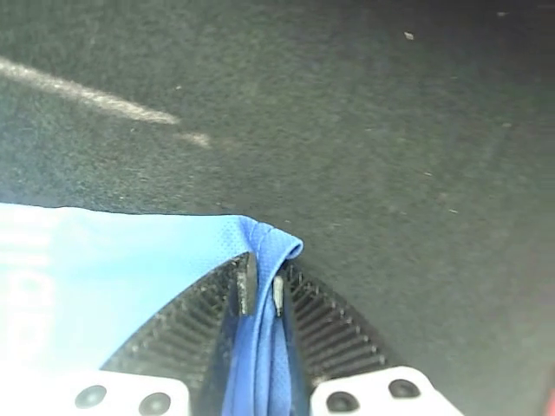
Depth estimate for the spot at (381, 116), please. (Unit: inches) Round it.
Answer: 6 inches
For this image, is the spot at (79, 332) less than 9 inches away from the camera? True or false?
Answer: True
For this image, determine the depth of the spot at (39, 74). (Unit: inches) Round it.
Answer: 6 inches
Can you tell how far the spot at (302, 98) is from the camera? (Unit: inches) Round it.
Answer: 6 inches
